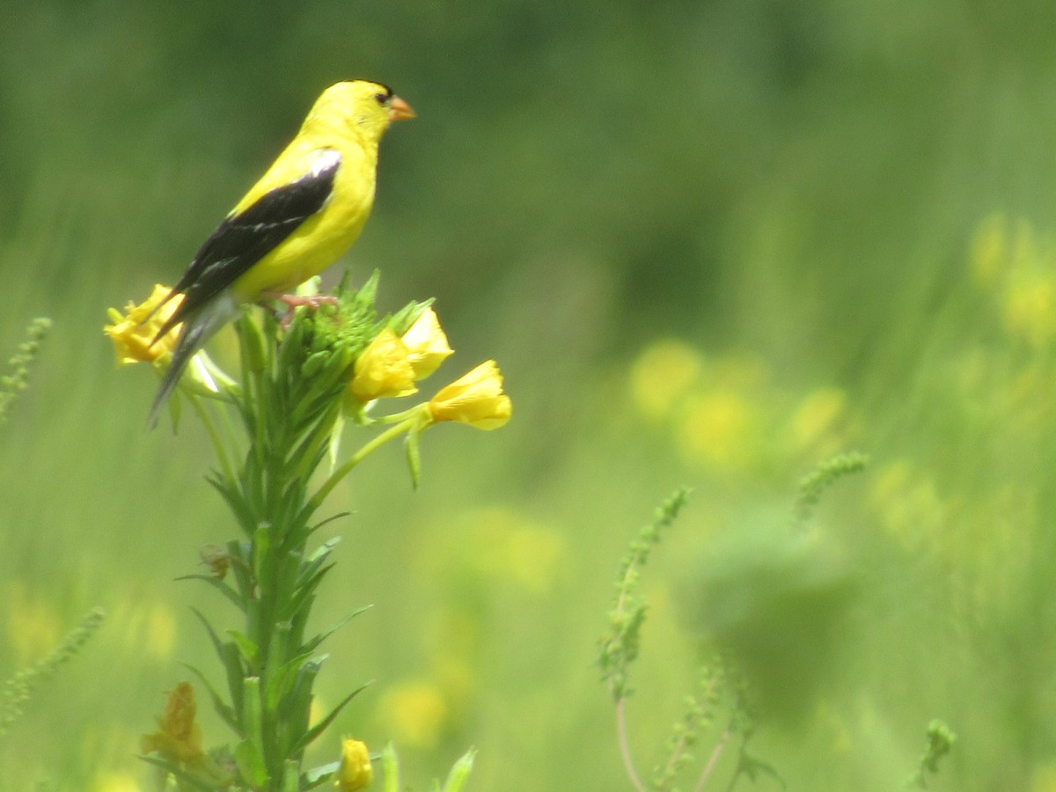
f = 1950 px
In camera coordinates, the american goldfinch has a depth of 55.8 centimetres.
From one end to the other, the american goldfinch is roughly 11.7 centimetres.
